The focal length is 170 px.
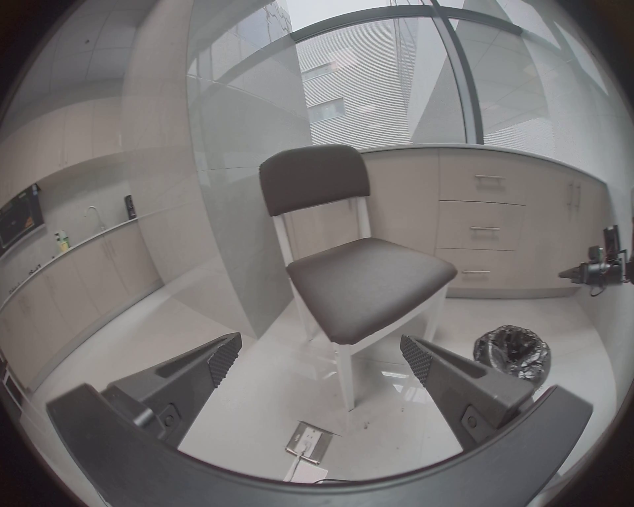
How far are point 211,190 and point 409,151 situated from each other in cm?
79.7

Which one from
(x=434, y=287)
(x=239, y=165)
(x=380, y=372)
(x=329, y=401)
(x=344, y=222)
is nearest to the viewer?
(x=434, y=287)

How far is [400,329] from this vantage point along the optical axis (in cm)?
73.0

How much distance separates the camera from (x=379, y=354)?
24.90 inches

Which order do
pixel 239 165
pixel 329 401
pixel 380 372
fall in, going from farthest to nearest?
pixel 239 165 > pixel 380 372 > pixel 329 401

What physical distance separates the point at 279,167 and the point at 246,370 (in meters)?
0.81

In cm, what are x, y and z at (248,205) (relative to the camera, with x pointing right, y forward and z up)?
(-30.4, 71.2, 21.2)

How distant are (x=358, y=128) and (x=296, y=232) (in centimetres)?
91.4

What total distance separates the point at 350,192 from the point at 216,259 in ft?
1.89

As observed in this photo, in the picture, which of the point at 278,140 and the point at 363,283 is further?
the point at 278,140

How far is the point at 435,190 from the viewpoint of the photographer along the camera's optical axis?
618mm

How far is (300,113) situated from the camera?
1034 millimetres

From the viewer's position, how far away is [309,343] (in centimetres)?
75.3

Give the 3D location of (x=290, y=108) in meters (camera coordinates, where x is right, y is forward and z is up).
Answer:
(-0.175, 0.916, 0.958)

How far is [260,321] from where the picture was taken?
0.81 metres

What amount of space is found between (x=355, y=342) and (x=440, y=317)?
76.3cm

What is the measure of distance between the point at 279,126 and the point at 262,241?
2.248 ft

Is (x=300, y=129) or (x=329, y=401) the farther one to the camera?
(x=300, y=129)

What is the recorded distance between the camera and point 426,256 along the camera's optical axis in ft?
1.41

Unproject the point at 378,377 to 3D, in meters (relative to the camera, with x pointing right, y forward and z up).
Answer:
(0.234, 0.538, -0.468)

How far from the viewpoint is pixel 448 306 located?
0.78m

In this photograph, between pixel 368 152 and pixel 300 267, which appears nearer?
pixel 300 267

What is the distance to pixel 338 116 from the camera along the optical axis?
1.07 m
